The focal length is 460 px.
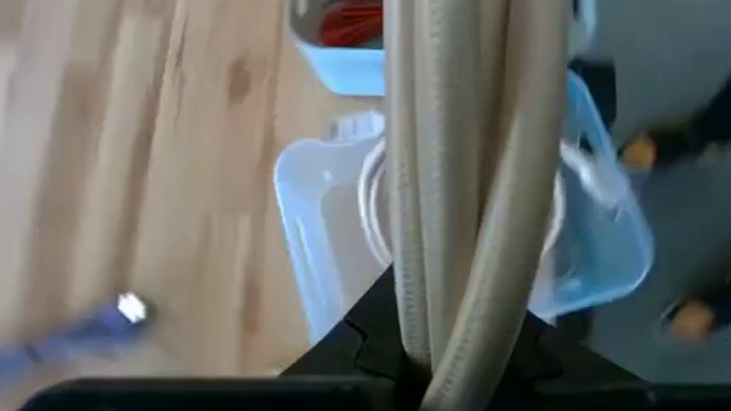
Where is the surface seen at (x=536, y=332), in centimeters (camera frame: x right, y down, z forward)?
(2.7, 2.0, 7.0)

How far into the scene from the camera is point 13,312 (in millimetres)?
358

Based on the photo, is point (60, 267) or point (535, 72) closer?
point (535, 72)

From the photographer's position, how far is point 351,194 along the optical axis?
33.3cm

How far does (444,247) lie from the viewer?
0.062 meters

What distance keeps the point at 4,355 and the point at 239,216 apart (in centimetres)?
19.7

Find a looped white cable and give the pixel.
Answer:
[460,154]

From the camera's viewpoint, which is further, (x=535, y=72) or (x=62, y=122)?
(x=62, y=122)

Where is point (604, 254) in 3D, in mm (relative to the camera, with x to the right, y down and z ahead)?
(154, 32, 285)

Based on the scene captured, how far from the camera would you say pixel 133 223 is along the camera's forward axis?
366 mm

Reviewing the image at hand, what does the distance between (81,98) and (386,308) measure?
0.408m

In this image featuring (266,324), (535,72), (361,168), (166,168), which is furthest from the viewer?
(166,168)

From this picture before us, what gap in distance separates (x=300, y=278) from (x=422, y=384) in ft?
0.686

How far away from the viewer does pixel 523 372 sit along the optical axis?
0.061 m

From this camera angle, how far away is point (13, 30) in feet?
1.343

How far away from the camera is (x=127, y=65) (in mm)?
395

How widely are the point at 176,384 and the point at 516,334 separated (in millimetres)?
46

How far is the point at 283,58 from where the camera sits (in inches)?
15.18
